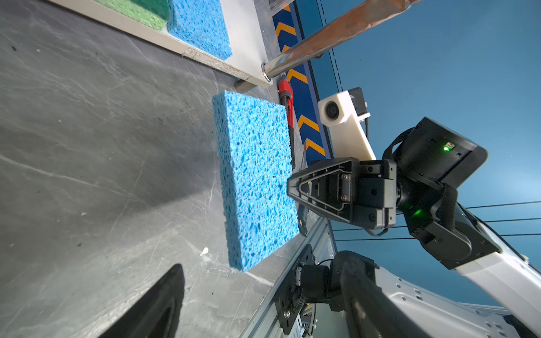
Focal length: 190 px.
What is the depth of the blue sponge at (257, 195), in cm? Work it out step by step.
Physical size ≈ 12.5 cm
Edge pixels: (248, 96), (264, 257)
Size in the image = sqrt((264 - 248)^2 + (257 - 96)^2) = 162 px
Depth = focal length * physical size / size in the image = 190 * 12.5 / 162 = 14.7 cm
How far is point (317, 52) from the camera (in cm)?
28.9
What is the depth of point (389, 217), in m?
0.20
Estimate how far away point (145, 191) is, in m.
0.19
